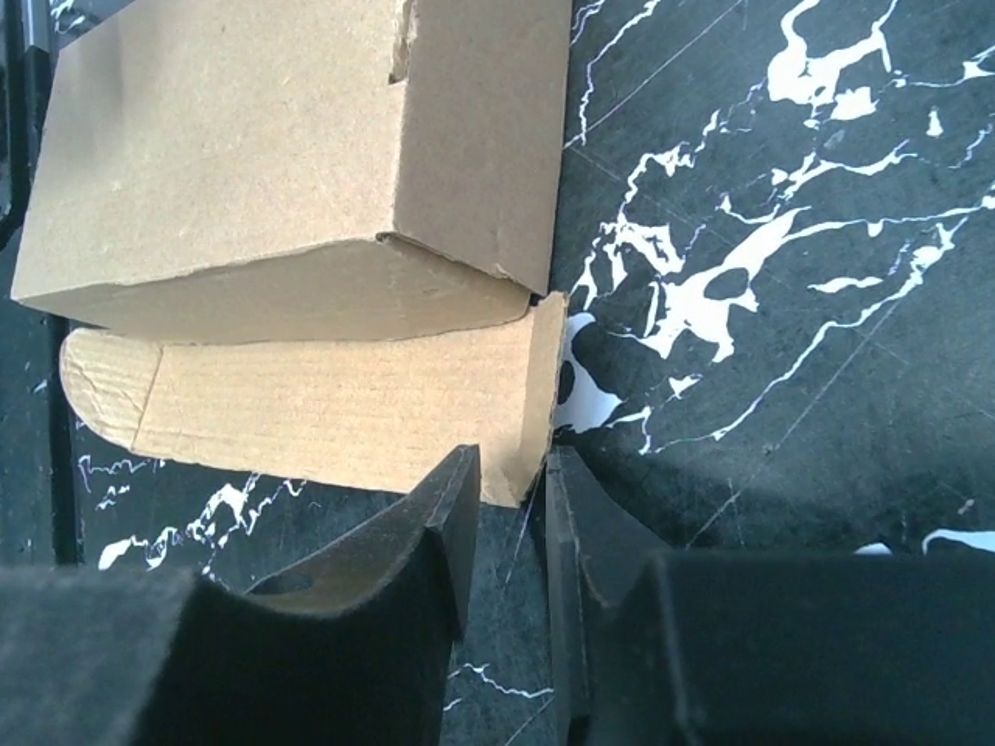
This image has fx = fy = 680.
1. hmm, the cardboard at column 297, row 174... left of my hand or right?
Left.
2. how far ahead along the gripper direction is the cardboard at column 297, row 174
Approximately 4.1 cm.
